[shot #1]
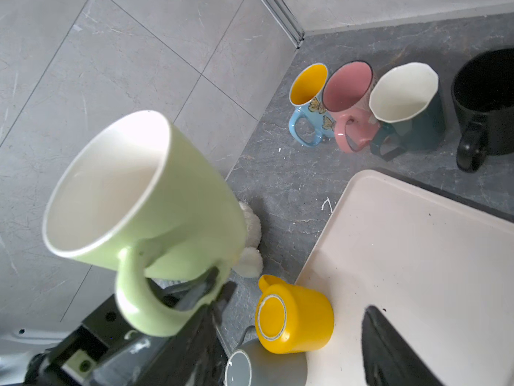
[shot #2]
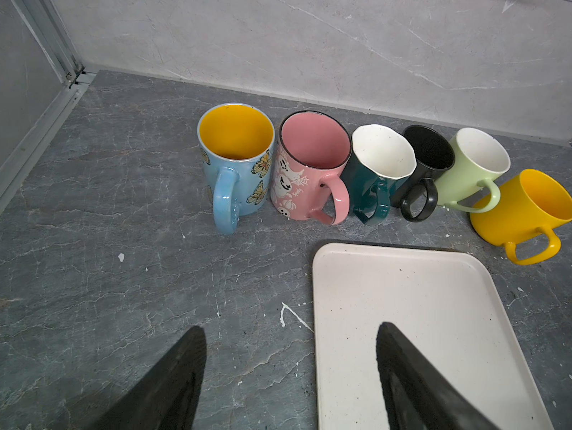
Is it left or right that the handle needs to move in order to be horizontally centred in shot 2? left
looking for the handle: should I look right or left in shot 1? right
